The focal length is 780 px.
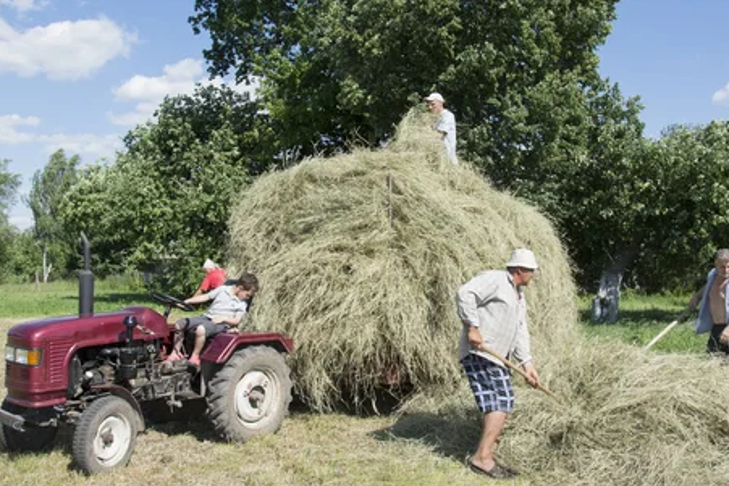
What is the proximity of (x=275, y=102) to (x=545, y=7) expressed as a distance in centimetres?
793

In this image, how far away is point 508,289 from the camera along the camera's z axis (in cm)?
571

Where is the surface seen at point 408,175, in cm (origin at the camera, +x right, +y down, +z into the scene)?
(42, -66, 754)

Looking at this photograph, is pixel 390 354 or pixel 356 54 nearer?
pixel 390 354

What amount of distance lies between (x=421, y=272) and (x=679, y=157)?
13.5m

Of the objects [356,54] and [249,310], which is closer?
[249,310]

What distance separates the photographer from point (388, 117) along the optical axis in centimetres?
1892

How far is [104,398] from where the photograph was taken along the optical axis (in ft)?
19.5

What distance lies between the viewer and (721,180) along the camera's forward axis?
18.0 metres

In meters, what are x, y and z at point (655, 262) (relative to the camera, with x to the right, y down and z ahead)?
(7.89, 0.53, 20.99)

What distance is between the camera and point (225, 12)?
79.2 ft

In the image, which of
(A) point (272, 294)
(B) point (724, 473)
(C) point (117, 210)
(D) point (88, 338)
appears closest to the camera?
(B) point (724, 473)

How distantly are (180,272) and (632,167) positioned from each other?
40.5 ft

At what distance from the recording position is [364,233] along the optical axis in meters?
7.28

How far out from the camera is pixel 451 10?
17.4 metres

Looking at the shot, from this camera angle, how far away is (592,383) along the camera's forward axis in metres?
5.83

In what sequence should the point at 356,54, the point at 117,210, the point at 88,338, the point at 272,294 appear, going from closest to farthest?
the point at 88,338
the point at 272,294
the point at 356,54
the point at 117,210

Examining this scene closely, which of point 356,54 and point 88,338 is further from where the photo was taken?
point 356,54

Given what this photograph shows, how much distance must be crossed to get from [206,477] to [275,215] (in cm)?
294

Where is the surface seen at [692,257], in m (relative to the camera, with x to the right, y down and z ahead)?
(8.09, 0.36, 19.07)

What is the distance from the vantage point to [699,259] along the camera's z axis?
1902cm

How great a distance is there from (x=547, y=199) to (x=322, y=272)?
487 inches

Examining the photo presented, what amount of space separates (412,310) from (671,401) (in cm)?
235
